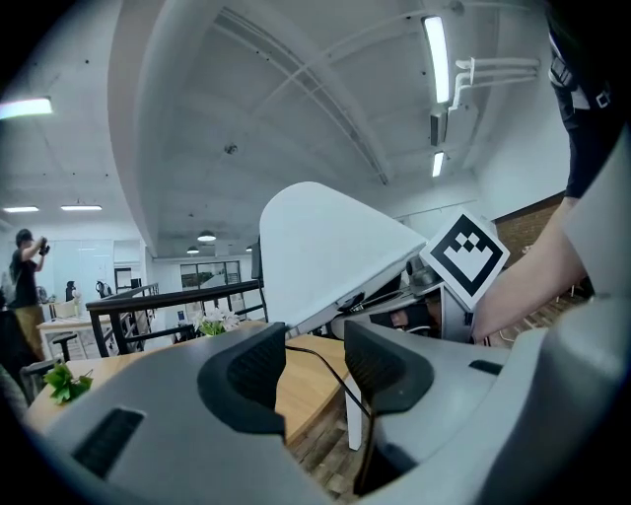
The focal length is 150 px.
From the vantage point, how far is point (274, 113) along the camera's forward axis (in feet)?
7.139

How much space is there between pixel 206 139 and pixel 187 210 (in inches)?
129.63

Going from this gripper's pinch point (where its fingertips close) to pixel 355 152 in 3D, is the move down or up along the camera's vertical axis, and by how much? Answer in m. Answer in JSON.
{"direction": "up", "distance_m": 2.779}

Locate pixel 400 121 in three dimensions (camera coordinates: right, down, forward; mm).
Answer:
(1894, -2848, 2413)

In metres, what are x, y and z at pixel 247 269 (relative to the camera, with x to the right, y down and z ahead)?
(-3.546, 1.012, 7.520)

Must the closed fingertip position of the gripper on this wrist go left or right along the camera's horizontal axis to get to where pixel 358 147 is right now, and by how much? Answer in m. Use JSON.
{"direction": "right", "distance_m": 1.059}

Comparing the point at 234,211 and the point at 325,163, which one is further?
the point at 234,211

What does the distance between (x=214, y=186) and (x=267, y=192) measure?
72.55 inches

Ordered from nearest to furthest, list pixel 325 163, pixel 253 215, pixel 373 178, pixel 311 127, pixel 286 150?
1. pixel 311 127
2. pixel 286 150
3. pixel 325 163
4. pixel 373 178
5. pixel 253 215

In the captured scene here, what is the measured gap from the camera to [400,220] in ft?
17.120

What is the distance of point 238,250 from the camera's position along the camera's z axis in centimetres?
737.7

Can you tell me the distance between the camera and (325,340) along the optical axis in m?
0.650

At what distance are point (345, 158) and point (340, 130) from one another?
109.7cm

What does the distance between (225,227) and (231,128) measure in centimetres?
518.6

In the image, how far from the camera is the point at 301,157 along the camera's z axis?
11.887ft

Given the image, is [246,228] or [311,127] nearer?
[311,127]

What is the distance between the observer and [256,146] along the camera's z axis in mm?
2918

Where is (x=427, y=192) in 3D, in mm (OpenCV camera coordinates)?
(4171, -2151, 4580)

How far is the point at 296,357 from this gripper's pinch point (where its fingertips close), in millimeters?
585

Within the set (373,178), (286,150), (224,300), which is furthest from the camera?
(224,300)

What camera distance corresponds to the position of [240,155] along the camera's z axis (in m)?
3.053

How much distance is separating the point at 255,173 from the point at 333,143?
7.555ft

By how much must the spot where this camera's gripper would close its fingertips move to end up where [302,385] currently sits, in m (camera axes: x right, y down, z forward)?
(-0.048, 0.372, 0.268)

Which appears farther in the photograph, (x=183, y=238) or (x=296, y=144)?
(x=183, y=238)

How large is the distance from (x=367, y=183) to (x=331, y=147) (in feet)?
9.066

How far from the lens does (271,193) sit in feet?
17.344

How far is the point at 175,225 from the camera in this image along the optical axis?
484.0 centimetres
